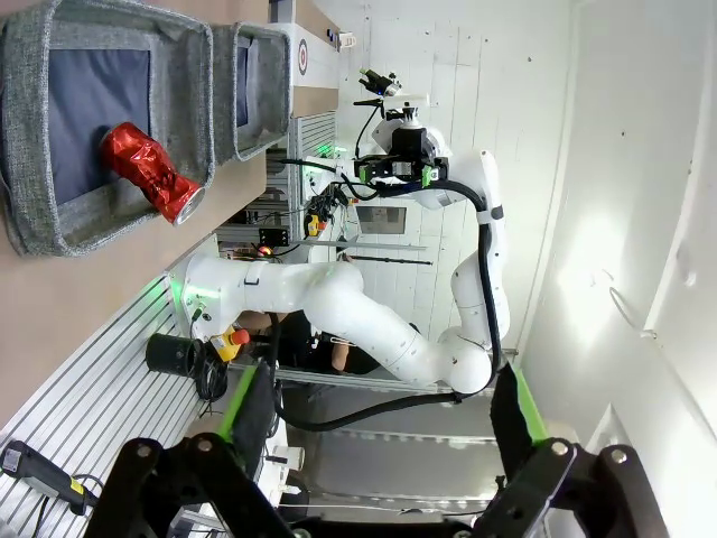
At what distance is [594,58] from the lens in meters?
2.669

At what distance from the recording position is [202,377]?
0.939 m

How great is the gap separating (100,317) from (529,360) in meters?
4.255

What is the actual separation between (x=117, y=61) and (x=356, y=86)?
3.430 m

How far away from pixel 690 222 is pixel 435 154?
1900mm

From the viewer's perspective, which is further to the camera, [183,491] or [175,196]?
[175,196]

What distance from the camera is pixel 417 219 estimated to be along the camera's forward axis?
3912 millimetres

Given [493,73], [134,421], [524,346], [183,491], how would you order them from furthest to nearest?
[524,346], [493,73], [134,421], [183,491]

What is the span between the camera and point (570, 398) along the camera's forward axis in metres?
2.989

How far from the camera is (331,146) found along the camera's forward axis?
260.1cm

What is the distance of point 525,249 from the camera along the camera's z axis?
3.858 metres

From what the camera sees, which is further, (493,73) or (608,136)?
(493,73)

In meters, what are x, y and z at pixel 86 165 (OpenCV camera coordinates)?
(-0.294, -0.115, 0.351)

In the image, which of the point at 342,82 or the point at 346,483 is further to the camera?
the point at 342,82

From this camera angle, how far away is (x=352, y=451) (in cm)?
306.9

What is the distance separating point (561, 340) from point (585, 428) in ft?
2.912

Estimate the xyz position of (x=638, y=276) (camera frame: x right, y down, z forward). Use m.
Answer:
(1.763, 0.017, 2.197)

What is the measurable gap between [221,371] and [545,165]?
3468 mm

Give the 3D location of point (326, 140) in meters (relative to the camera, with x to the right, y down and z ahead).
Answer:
(-0.230, -0.830, 2.442)

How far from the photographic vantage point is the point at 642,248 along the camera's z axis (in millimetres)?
2152

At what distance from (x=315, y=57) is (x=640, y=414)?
111.59 inches

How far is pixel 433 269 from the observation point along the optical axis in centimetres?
413.4

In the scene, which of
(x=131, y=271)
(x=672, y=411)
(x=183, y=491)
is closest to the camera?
(x=183, y=491)
